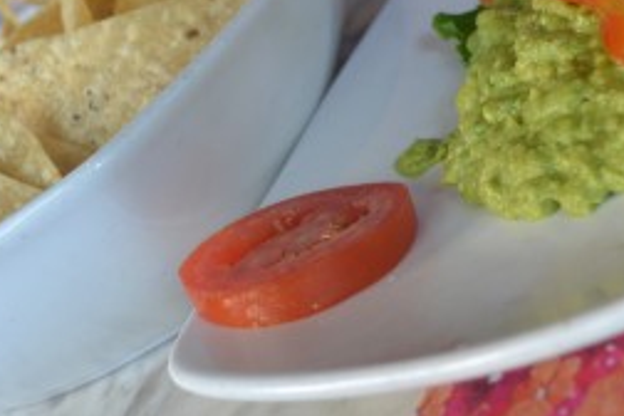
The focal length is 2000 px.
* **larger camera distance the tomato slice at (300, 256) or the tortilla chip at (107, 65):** tortilla chip
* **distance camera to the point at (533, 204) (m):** 0.45
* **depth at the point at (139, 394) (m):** 0.53
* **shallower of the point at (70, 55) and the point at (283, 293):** point at (283, 293)
